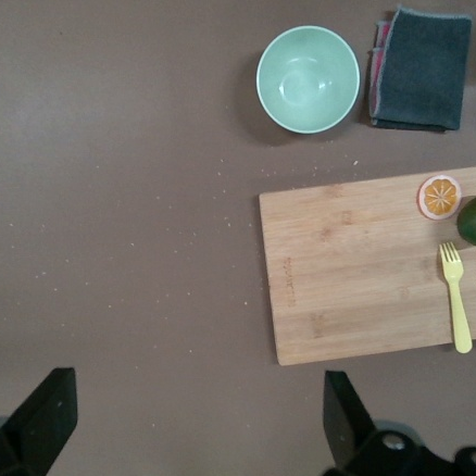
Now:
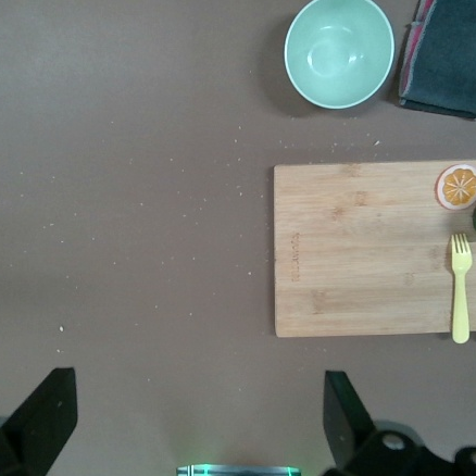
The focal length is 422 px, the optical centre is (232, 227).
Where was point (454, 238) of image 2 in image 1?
[442, 247]
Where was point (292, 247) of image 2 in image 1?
[285, 272]
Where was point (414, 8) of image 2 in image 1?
[373, 35]
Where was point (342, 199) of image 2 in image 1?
[329, 220]
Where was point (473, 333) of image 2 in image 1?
[475, 341]
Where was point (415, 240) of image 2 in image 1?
[405, 253]
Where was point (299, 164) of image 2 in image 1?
[283, 190]
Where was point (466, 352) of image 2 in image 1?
[472, 362]
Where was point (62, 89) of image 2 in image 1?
[47, 140]
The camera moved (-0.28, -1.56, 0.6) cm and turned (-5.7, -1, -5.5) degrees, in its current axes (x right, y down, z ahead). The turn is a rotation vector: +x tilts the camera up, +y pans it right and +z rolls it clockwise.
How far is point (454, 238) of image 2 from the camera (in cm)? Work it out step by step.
Match in image 1: (442, 247)
Lens distortion: small
Without the rotation = (442, 247) rotated by (5.7, 1, 5.5) degrees = (450, 226)
Shift in y = 226 - 238 = -12 px
Pixels from centre = 226 - 227 = -1 px
Depth = (focal length * move down - pixels from centre * move ahead) / shift = (422 * (-1.56) - (-1) * 0.6) / (-12) = (-658.32 - (-0.6)) / (-12) = -657.72 / (-12) = 54.8 cm
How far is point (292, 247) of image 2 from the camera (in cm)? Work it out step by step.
Match in image 1: (285, 272)
Lens distortion: small
Without the rotation = (285, 272) rotated by (5.7, 1, 5.5) degrees = (290, 235)
Shift in y = 235 - 247 = -12 px
Pixels from centre = 235 - 227 = 8 px
Depth = (focal length * move down - pixels from centre * move ahead) / shift = (422 * (-1.56) - 8 * 0.6) / (-12) = (-658.32 - 4.8) / (-12) = -663.12 / (-12) = 55.3 cm
